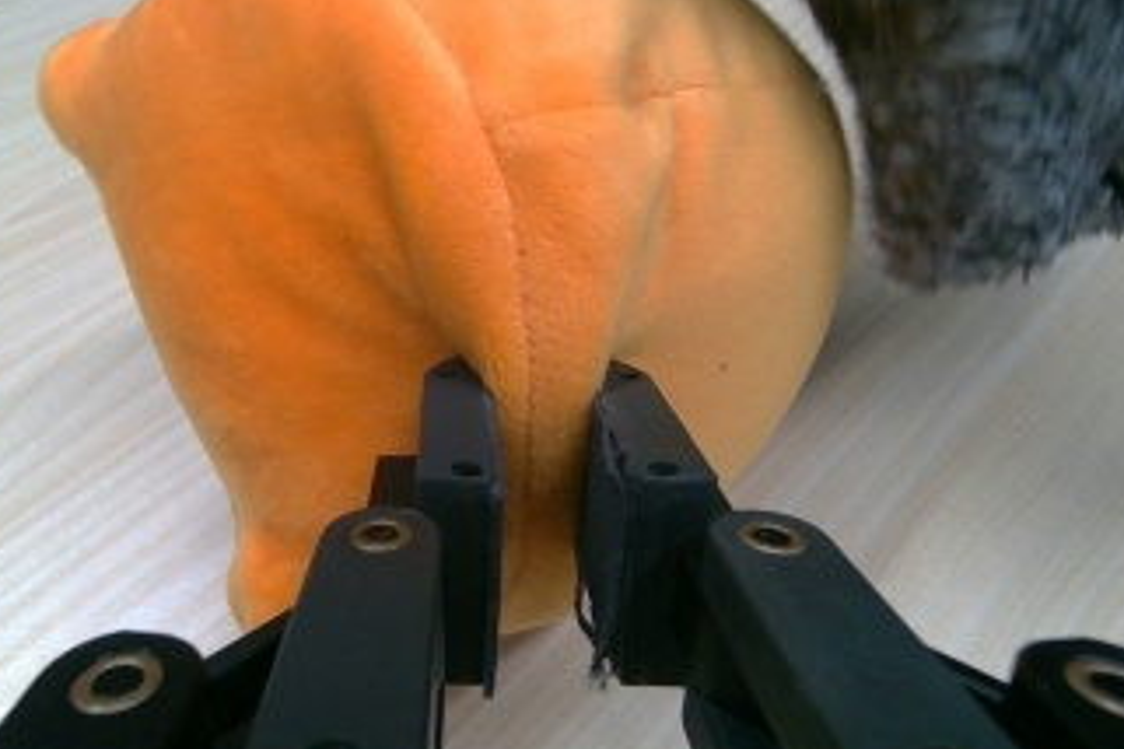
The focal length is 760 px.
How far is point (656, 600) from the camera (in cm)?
8.0
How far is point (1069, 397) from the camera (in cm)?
19.0
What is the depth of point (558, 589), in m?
0.110
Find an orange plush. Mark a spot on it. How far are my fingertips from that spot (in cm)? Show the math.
Where the fingertips would meet: at (535, 425), depth ≈ 11.2 cm
Orange plush: at (484, 162), depth ≈ 10.1 cm
Forward = object depth − fingertip depth = 10.1 − 11.2 = -1.1 cm
Right of the fingertips ≈ -0.8 cm
Down from the fingertips ≈ -3.6 cm
Total distance = √(forward² + right² + down²) = √((-1.1)² + (-0.8)² + (-3.6)²) = 3.8 cm
